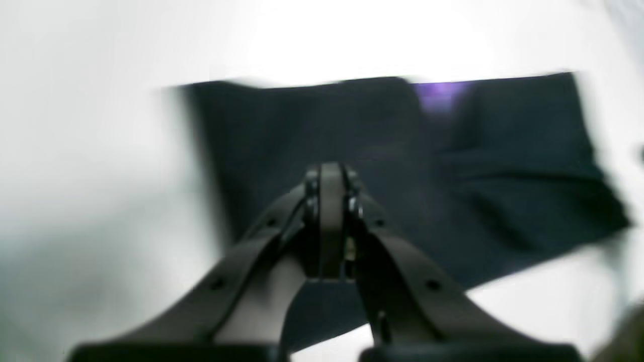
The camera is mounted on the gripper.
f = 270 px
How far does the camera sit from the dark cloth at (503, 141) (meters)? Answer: Roughly 0.294 m.
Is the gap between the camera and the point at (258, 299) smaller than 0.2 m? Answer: Yep
